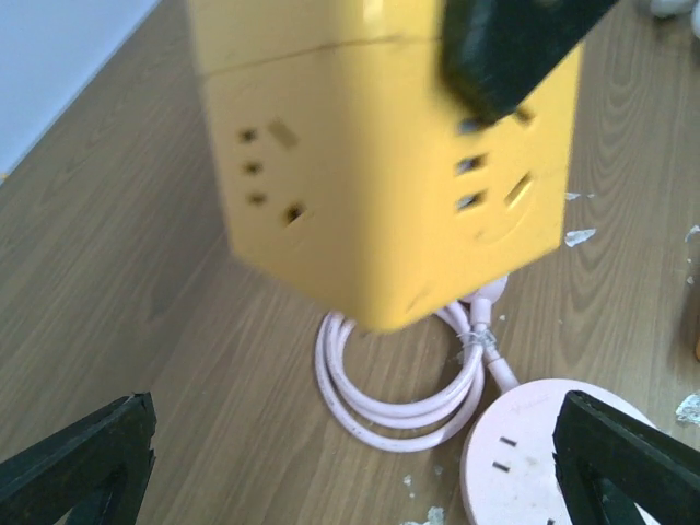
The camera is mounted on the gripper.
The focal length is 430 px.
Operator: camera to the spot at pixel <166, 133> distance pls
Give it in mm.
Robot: 397
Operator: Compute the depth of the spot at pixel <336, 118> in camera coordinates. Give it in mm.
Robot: 61
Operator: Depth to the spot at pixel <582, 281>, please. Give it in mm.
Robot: 275
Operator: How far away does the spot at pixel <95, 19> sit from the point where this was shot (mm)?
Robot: 460
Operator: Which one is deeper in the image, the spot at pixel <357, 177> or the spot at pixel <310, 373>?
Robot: spot at pixel <310, 373>
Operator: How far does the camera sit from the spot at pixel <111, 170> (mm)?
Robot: 386
